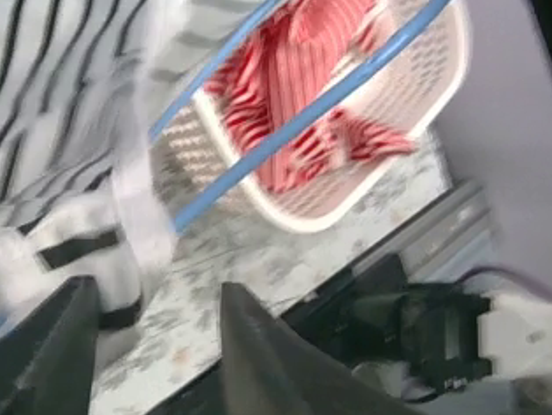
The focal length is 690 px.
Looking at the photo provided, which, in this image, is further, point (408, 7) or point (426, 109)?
point (408, 7)

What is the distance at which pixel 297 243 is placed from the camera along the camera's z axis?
0.634 metres

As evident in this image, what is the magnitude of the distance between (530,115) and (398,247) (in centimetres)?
21.0

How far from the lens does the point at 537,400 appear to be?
0.889 meters

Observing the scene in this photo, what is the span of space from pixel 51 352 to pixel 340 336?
56.6 centimetres

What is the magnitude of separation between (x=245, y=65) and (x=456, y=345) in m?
0.271

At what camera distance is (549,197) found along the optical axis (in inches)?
32.72

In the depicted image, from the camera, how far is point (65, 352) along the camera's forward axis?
0.109m

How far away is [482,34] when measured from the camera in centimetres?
78.5

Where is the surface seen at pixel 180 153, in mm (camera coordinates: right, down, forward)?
(-73, -41, 522)

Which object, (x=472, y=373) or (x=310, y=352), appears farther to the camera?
(x=472, y=373)

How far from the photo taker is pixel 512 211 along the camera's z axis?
865 millimetres

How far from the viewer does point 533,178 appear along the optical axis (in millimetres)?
834

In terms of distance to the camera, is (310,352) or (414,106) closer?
(310,352)

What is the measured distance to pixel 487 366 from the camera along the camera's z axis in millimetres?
544

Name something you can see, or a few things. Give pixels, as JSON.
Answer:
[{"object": "light-blue hanger", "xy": [327, 101]}]

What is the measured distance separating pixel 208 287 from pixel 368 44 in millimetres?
295

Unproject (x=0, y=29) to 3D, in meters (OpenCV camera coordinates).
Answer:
(-0.156, -0.102, 0.374)
